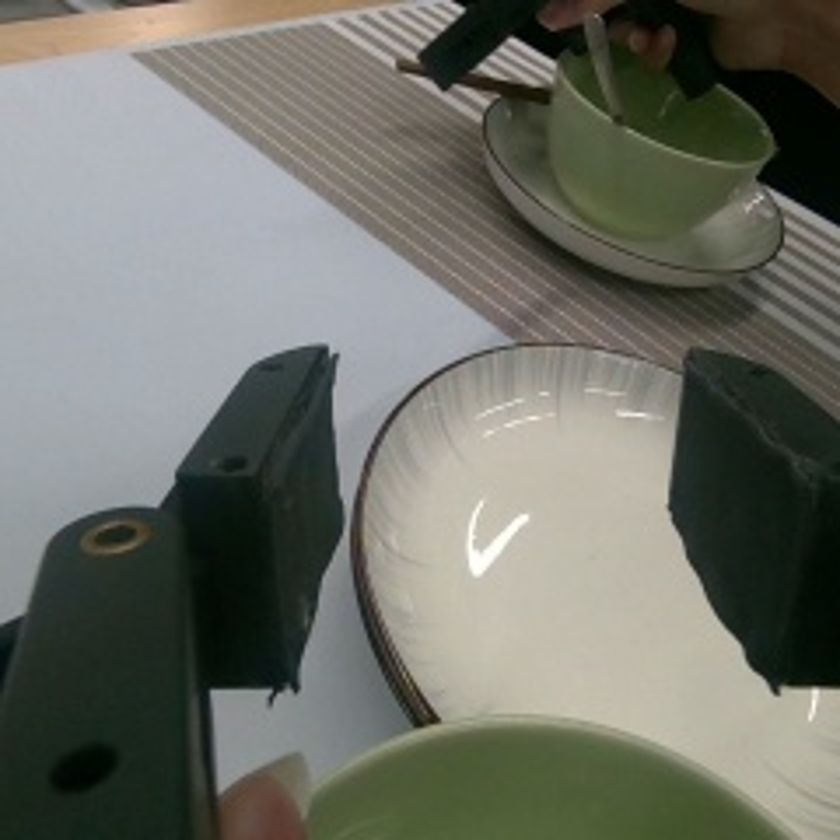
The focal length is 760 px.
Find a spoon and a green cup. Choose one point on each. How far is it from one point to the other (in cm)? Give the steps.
Spoon: pixel (603, 64), depth ≈ 38.3 cm
Green cup: pixel (652, 173), depth ≈ 36.7 cm
Gap in the image plane ≈ 6.4 cm
Depth gap = 38.3 - 36.7 = 1.6 cm
Total distance = sqrt(gap in the image plane^2 + depth gap^2) = sqrt(6.4^2 + 1.6^2) = 6.6 cm
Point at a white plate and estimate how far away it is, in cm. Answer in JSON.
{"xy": [537, 614], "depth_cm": 23.8}
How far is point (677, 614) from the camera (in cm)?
25.3
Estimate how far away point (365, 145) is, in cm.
42.4
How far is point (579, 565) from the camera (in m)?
0.256
